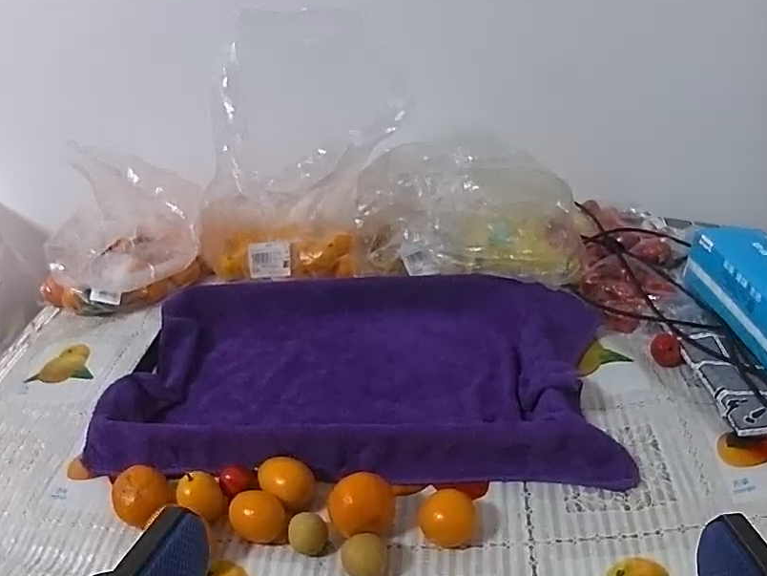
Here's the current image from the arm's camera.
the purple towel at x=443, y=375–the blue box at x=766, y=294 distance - 10.7 inches
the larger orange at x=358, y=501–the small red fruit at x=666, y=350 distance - 11.2 inches
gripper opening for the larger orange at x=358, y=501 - 1.6 inches
